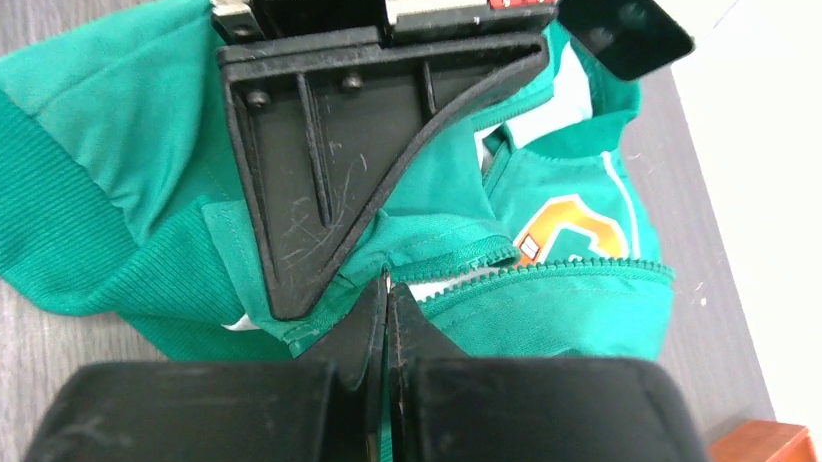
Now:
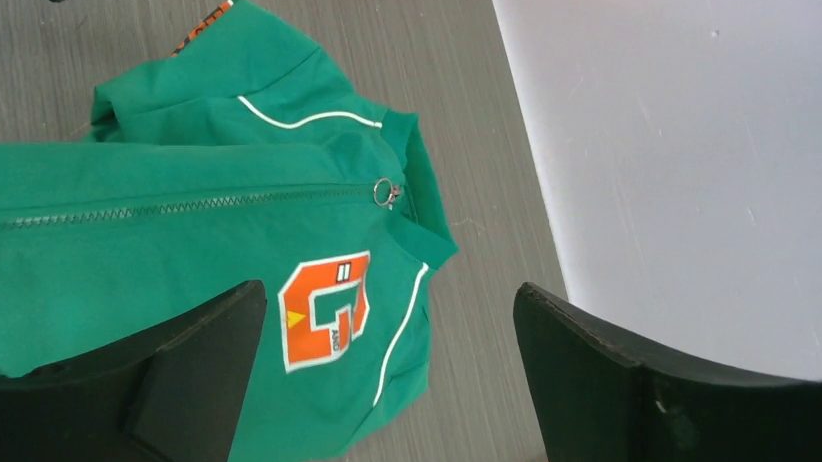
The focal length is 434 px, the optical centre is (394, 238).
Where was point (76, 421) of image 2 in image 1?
on the gripper
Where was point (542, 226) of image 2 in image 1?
[697, 173]
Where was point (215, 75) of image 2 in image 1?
out of view
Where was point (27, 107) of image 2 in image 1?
out of view
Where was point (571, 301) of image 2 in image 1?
[727, 257]
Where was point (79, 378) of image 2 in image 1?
on the gripper
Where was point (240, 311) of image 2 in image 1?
on the gripper
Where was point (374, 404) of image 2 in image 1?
hidden
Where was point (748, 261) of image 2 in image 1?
out of view
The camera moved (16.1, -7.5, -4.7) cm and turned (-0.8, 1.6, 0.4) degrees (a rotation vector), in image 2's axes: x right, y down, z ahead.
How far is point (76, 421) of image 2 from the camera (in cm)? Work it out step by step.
In image 1: it moves with the camera, so can't triangulate
Depth ≈ 6.2 cm
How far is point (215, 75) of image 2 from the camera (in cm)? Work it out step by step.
In image 1: out of view, so can't triangulate
Depth ≈ 30.8 cm
